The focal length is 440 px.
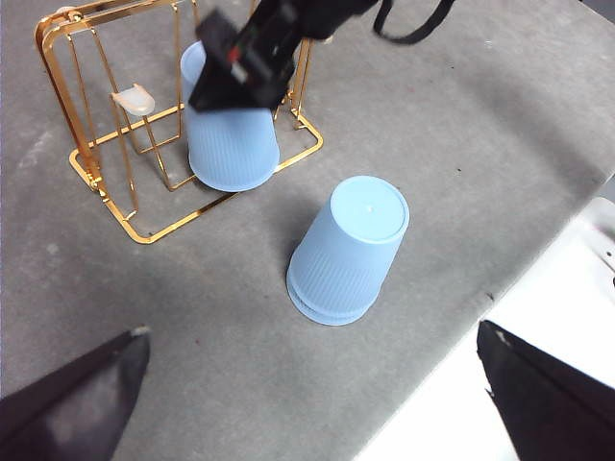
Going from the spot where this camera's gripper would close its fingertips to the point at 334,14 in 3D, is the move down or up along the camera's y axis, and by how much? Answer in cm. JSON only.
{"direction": "up", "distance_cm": 16.2}

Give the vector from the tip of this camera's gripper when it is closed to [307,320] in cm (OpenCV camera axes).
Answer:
(-0.8, 4.9, 26.0)

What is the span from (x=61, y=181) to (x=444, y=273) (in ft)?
1.24

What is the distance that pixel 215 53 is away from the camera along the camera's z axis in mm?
280

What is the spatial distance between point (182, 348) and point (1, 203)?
0.21m

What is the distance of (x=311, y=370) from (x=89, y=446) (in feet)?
0.92

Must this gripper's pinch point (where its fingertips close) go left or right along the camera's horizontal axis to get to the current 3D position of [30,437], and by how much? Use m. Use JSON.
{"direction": "left", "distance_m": 0.052}

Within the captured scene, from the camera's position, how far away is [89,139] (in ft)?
1.44

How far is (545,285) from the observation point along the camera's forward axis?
17.73 inches

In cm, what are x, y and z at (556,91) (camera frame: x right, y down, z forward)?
(34.8, -20.0, 63.0)

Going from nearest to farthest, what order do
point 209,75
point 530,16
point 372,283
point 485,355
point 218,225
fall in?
point 485,355, point 209,75, point 372,283, point 218,225, point 530,16

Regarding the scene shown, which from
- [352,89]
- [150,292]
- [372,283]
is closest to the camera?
[372,283]

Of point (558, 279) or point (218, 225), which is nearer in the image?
point (218, 225)

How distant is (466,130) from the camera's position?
55.1 centimetres

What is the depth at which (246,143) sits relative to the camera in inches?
13.96

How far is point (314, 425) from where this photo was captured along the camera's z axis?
34.1 cm

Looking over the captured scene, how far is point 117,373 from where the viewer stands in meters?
0.10

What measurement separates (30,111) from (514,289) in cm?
52.1

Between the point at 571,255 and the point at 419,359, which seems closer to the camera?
the point at 419,359

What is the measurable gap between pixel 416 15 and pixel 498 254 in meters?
0.41

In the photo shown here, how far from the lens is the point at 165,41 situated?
0.53 metres

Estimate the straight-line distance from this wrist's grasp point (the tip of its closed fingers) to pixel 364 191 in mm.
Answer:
192

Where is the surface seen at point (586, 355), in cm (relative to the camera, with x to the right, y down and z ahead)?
(25.8, 11.9, 41.6)

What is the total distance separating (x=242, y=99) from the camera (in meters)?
0.32

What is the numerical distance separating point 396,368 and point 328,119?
29.2 centimetres

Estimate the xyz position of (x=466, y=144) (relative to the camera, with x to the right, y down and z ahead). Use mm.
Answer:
(187, -107, 539)

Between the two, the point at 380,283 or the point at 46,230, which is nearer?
the point at 380,283
